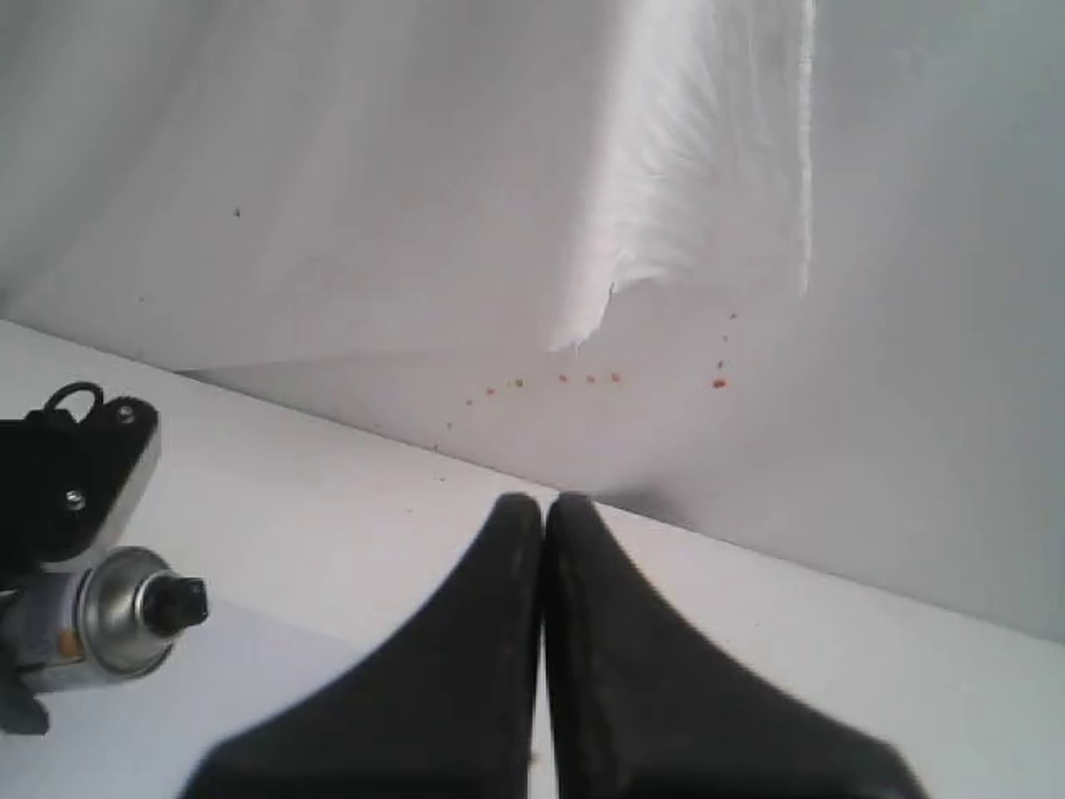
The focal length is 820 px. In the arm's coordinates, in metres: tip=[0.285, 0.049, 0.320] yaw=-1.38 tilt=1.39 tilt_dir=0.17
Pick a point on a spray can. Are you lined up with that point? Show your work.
Spray can: at (102, 625)
Going straight down, the gripper lands: below the image
Error right in the image: about -0.144 m
Error up in the image: about 0.141 m
Image right, in the arm's axes = (cos(yaw), sin(yaw)) = (cos(-1.38), sin(-1.38)) = (0.190, -0.982)
Image up, in the arm's axes = (-sin(yaw), cos(yaw)) = (0.982, 0.190)
Move = error right * image right + error up * image up = -0.144 * (0.190, -0.982) + 0.141 * (0.982, 0.190) = (0.111, 0.168) m
Target = tip + move = (0.285, 0.049) + (0.111, 0.168) = (0.396, 0.217) m
Length of the move = sqrt(0.111^2 + 0.168^2) = 0.201 m
Lined up (within 0.02 m)? 0.201 >= 0.02, so no
